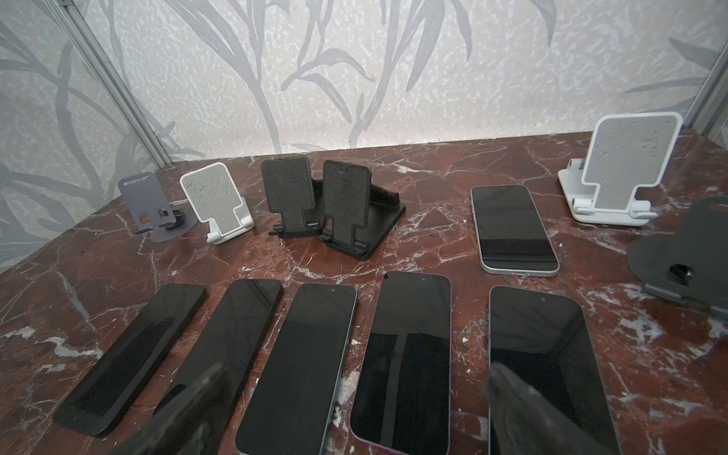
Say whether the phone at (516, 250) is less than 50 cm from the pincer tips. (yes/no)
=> yes
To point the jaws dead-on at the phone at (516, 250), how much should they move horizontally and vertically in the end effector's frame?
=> right: 17.9 cm and down: 5.7 cm
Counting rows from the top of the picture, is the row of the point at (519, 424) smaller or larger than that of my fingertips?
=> larger
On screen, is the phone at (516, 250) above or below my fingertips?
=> above
